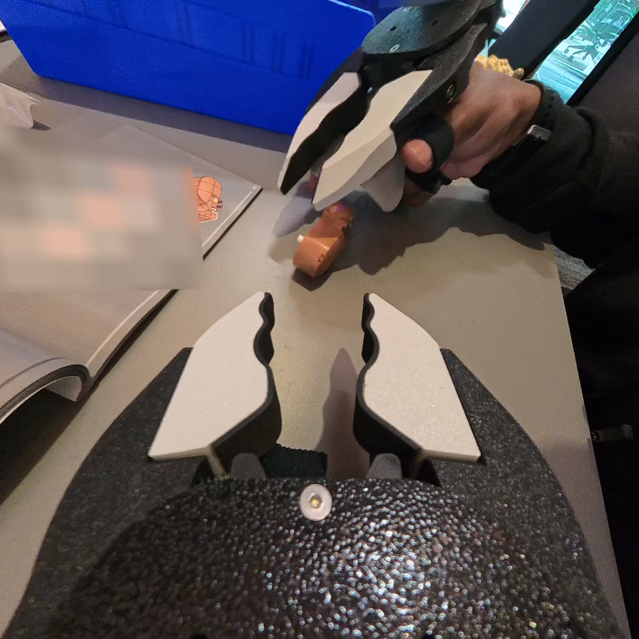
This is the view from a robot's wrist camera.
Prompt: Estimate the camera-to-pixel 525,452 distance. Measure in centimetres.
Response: Approximately 6.1 centimetres

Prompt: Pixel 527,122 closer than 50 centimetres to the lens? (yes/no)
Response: Yes

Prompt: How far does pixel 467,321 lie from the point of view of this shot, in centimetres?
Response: Approximately 21.7 centimetres

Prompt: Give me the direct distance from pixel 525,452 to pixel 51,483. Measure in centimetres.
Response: Approximately 17.8 centimetres

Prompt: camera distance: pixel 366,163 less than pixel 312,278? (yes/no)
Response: Yes

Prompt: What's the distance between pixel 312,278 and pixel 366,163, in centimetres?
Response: Approximately 8.3 centimetres

